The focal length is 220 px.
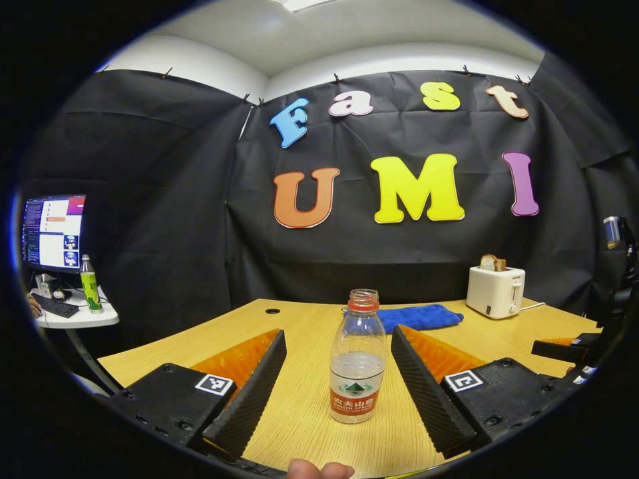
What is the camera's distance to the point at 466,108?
0.640m

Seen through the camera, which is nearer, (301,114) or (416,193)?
(416,193)

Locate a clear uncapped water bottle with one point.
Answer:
(356, 357)

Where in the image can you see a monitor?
(53, 233)

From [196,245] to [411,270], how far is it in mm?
875

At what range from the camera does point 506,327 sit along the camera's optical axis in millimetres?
331

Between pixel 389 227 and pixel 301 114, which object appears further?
pixel 301 114

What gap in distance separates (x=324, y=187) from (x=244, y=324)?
0.616 metres

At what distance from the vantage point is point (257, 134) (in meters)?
1.030

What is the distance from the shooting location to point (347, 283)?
29.02 inches

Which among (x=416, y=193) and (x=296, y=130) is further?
(x=296, y=130)

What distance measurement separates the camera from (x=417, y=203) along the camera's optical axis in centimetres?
68.7

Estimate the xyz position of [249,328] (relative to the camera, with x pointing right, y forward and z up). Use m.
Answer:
(-0.187, 0.491, -0.262)

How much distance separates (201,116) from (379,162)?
986 mm

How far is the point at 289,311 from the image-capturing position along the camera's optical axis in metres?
0.668

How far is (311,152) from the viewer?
2.876 ft

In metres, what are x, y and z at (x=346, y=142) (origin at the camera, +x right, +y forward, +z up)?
(0.105, 0.813, 0.471)

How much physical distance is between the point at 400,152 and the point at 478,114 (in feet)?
1.728

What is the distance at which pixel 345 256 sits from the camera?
0.738 m
